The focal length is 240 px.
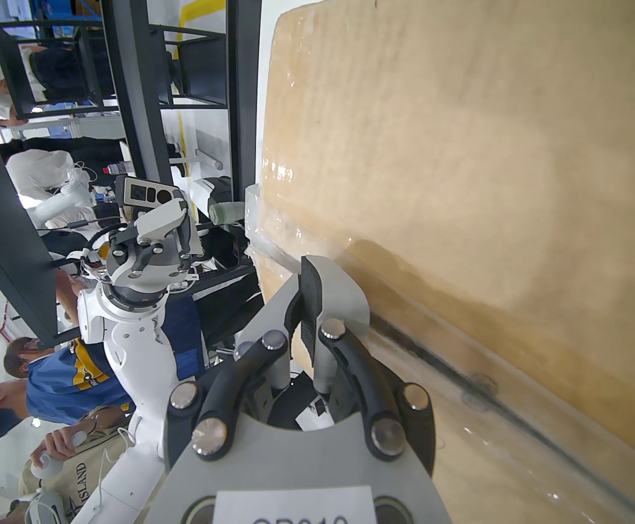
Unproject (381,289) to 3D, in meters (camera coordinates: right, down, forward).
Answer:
(0.033, 0.015, 0.113)

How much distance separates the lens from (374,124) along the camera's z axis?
90mm

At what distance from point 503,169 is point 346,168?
0.059 m

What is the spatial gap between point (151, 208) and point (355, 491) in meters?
0.331

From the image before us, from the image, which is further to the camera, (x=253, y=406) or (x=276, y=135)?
(x=276, y=135)

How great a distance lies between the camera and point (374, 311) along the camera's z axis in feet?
0.388

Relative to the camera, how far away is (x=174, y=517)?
0.042 meters

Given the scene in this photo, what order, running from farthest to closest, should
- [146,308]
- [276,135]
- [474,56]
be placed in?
[146,308] > [276,135] > [474,56]

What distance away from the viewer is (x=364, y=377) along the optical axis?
0.068m

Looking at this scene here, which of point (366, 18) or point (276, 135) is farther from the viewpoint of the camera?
point (276, 135)

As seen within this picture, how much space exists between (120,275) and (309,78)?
0.762 ft

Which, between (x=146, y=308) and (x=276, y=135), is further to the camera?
(x=146, y=308)

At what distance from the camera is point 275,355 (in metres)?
0.077

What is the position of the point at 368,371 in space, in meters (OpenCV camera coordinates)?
(0.017, 0.033, 0.069)

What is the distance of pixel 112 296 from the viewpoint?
259mm

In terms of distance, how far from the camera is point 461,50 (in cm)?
6.2

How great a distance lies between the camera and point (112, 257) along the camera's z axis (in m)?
0.214

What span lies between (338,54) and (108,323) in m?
0.366

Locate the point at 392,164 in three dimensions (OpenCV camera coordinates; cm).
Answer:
(3.1, -3.6, 9.0)

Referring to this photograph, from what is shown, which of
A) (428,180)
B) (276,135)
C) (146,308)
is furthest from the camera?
(146,308)

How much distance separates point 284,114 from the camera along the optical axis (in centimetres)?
12.4

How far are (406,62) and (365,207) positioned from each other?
0.053 m
